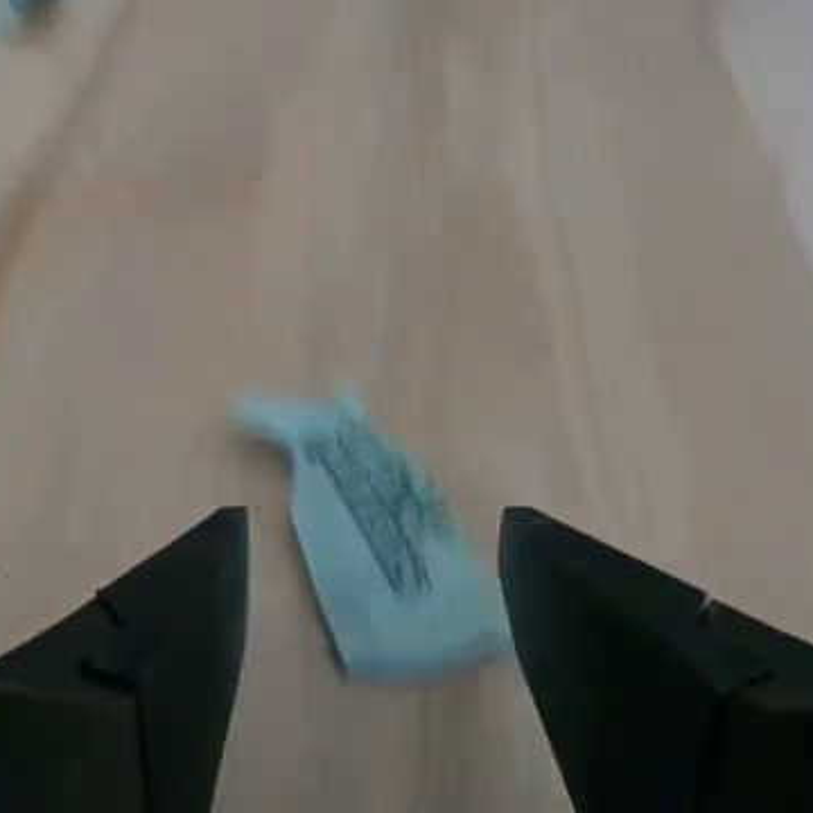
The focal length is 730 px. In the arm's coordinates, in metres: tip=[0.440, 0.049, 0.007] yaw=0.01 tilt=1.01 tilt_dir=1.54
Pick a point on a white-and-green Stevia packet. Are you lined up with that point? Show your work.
White-and-green Stevia packet: pixel (371, 543)
Going straight down, the gripper lands at: (361, 568)
Error right in the picture ≈ 0.002 m
Error up in the picture ≈ 0.005 m
Picture right, in the arm's axes = (cos(yaw), sin(yaw)) = (cos(0.01), sin(0.01)) = (1.000, 0.010)
Picture up, in the arm's axes = (-sin(yaw), cos(yaw)) = (-0.010, 1.000)
Move = error right × picture right + error up × picture up = 0.002 × (1.000, 0.010) + 0.005 × (-0.010, 1.000) = (0.002, 0.005) m
Target = tip + move = (0.440, 0.049) + (0.002, 0.005) = (0.442, 0.054) m
Length of the move = √(0.002² + 0.005²) = 0.005 m
Lined up (within 0.02 m)? 0.005 < 0.02, so yes
